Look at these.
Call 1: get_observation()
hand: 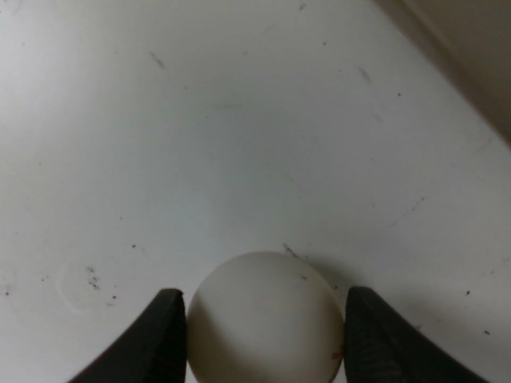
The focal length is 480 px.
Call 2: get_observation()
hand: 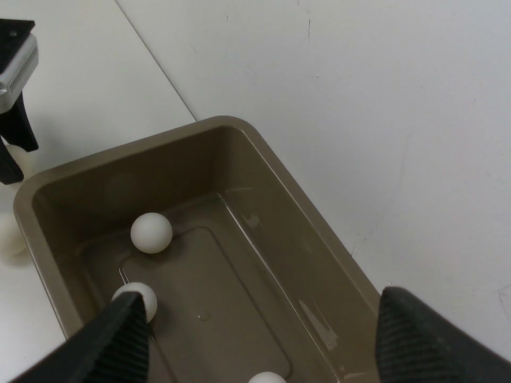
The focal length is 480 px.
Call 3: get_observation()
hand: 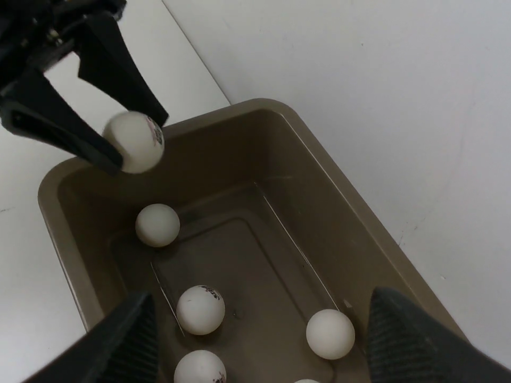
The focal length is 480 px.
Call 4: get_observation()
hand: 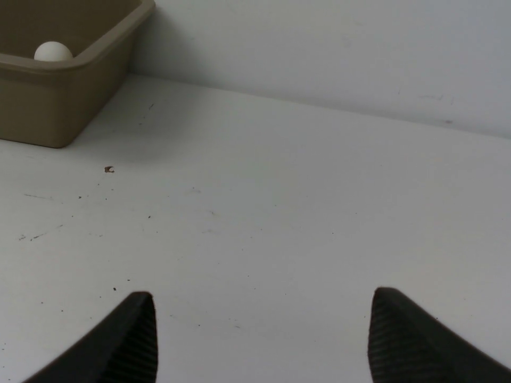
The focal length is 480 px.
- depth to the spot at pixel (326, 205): 42.0 centimetres
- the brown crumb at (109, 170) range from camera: 41.8 centimetres
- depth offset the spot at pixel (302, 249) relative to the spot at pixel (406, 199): -7.6 centimetres
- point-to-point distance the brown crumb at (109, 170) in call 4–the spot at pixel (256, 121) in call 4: 18.0 centimetres
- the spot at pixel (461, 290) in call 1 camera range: 14.2 centimetres
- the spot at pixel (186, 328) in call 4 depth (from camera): 29.4 centimetres
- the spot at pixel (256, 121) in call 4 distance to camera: 53.0 centimetres
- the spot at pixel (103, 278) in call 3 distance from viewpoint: 37.9 centimetres
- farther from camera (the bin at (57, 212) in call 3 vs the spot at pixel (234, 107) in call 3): the spot at pixel (234, 107) in call 3
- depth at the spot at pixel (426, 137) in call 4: 55.3 centimetres
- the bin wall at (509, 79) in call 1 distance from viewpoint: 13.8 centimetres
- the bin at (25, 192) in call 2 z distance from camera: 39.7 centimetres
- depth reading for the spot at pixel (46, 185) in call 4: 38.8 centimetres
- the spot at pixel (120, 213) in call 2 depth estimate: 48.0 centimetres
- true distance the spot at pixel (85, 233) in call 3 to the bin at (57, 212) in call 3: 3.7 centimetres
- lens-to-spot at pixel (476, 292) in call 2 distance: 31.5 centimetres
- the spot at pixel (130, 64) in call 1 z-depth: 13.9 centimetres
